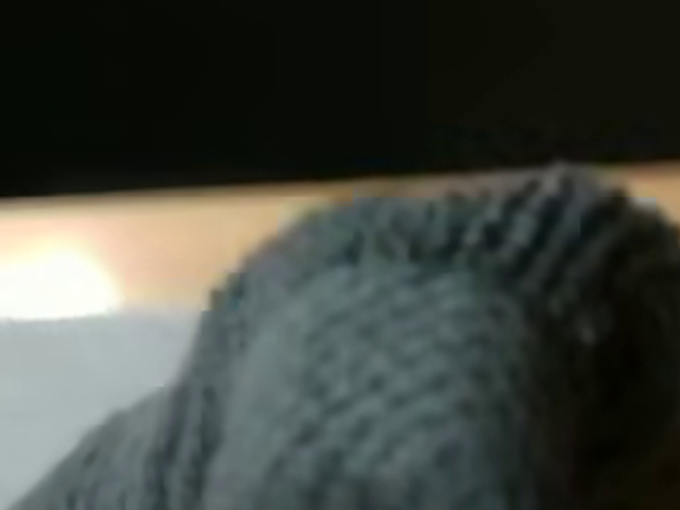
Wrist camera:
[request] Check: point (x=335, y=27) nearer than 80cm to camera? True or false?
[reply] false
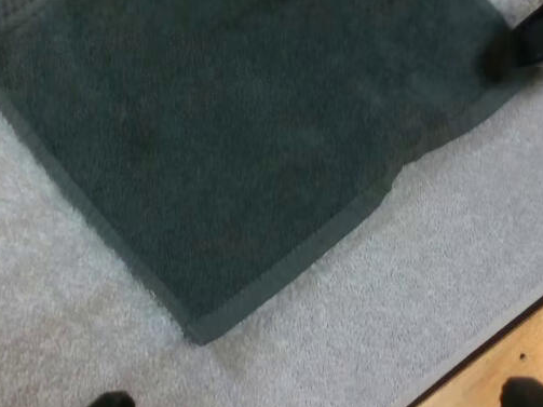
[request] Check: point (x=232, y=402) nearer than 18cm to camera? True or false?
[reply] false
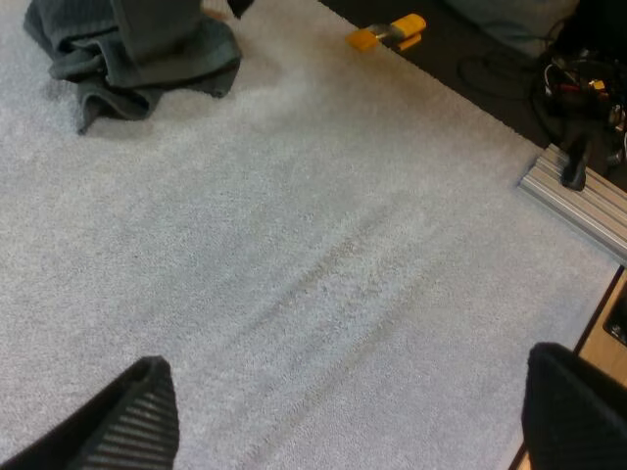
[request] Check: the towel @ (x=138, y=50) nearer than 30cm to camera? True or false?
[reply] false
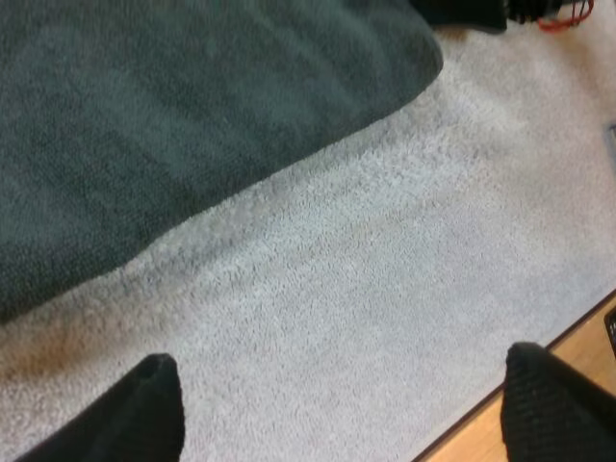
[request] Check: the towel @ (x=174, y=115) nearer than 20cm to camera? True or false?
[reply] false
